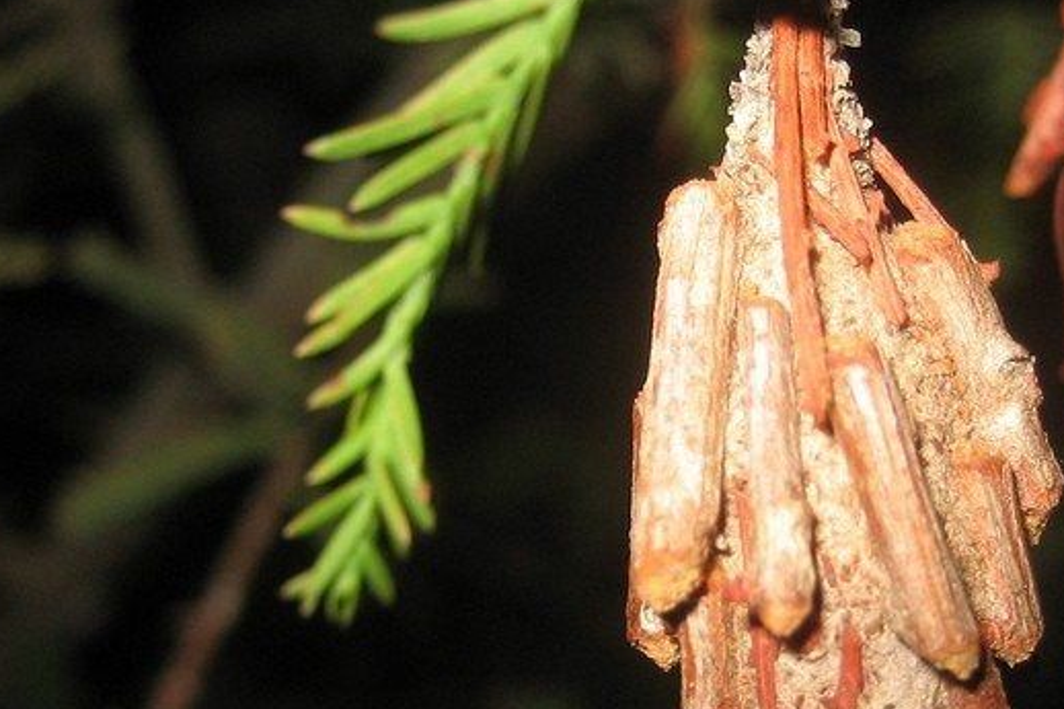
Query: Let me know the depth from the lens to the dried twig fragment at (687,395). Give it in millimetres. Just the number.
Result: 78
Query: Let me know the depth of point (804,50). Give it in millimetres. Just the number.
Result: 81
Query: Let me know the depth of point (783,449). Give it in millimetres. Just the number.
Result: 77
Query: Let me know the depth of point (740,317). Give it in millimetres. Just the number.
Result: 79
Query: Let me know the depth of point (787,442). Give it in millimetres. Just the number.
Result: 77
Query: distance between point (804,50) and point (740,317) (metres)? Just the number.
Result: 0.01
